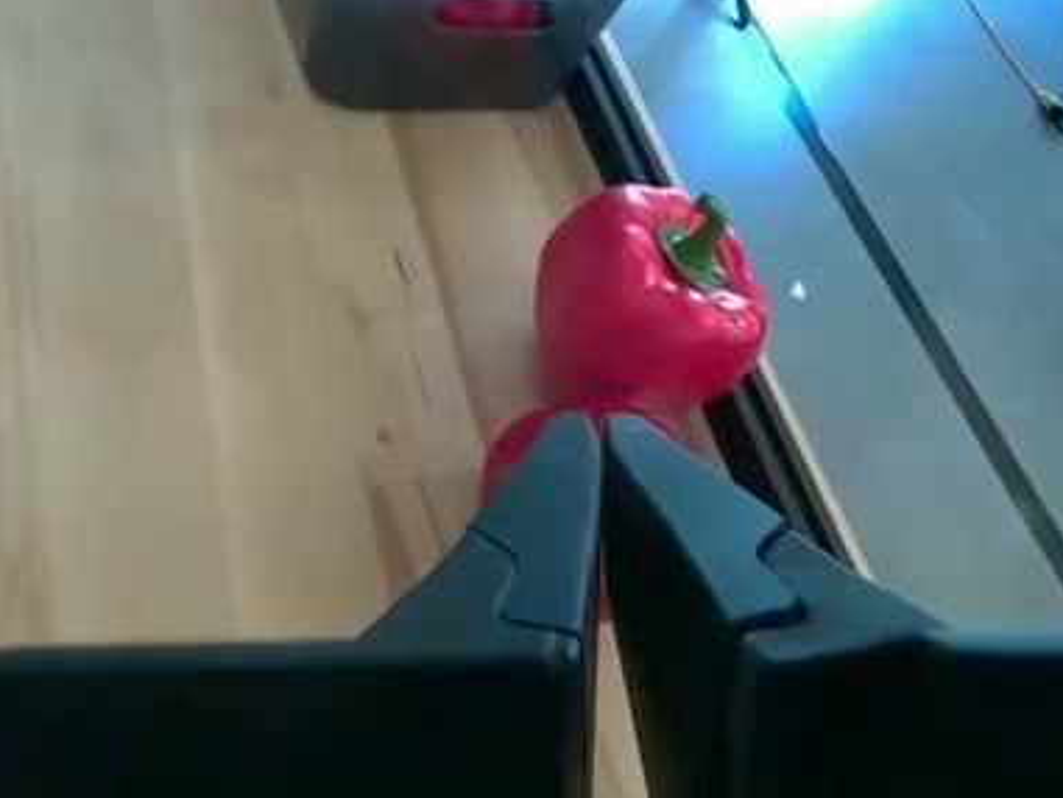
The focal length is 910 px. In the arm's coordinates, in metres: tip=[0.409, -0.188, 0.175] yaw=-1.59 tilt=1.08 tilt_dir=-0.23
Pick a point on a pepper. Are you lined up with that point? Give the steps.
Pepper: pixel (651, 297)
Going straight down, the gripper lands at: (324, 768)
Error right in the picture ~ 0.070 m
Error up in the picture ~ 0.123 m
Picture right, in the arm's axes = (cos(yaw), sin(yaw)) = (cos(-1.59), sin(-1.59)) = (-0.019, -1.000)
Picture up, in the arm's axes = (-sin(yaw), cos(yaw)) = (1.000, -0.019)
Move = error right * picture right + error up * picture up = 0.070 * (-0.019, -1.000) + 0.123 * (1.000, -0.019) = (0.122, -0.072) m
Target = tip + move = (0.409, -0.188) + (0.122, -0.072) = (0.531, -0.260) m
Length of the move = sqrt(0.122**2 + (-0.072)**2) = 0.142 m
Lined up (within 0.02 m)? 0.142 >= 0.02, so no
